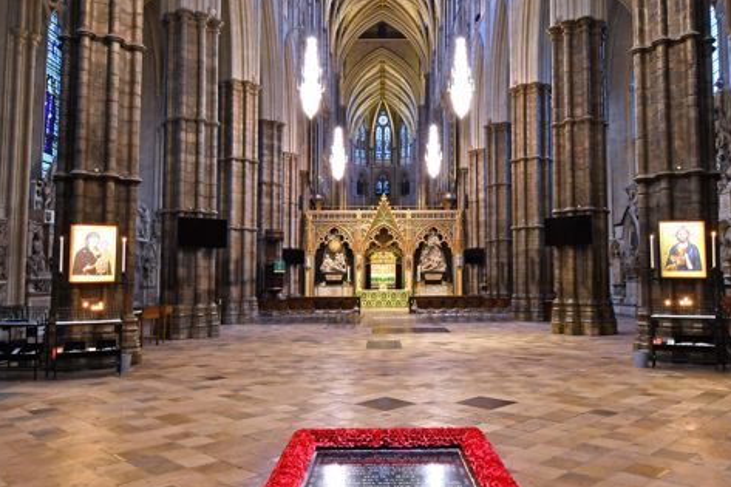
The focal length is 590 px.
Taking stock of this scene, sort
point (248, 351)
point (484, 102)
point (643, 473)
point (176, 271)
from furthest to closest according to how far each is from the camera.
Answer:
point (484, 102)
point (176, 271)
point (248, 351)
point (643, 473)

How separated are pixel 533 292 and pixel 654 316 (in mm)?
12329

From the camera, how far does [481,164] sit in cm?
3413

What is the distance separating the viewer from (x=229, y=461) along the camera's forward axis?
5521mm

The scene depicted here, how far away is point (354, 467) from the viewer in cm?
491

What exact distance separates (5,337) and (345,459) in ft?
41.0

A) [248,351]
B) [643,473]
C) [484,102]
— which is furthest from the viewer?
[484,102]

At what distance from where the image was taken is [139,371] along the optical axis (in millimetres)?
11268

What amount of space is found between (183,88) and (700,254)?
48.0ft

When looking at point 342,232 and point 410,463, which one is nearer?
point 410,463

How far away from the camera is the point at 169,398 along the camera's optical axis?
8.60 meters

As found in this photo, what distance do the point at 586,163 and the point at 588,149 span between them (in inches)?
16.6

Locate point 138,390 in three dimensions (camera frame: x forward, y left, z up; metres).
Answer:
(9.31, 3.45, -2.25)

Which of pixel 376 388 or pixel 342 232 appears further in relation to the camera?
pixel 342 232

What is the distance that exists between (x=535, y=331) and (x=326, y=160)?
39851 millimetres

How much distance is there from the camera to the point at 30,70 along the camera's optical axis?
21017 millimetres

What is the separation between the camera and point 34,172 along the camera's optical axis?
877 inches

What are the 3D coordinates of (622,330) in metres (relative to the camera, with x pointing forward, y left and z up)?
(18.61, -8.31, -2.80)

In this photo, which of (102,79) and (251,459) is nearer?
(251,459)

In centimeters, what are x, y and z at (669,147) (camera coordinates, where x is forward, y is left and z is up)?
(1215, -649, 204)

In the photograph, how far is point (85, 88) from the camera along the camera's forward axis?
12228 millimetres

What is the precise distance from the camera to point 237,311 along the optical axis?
22.8 meters

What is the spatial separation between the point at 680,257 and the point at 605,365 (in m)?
2.82
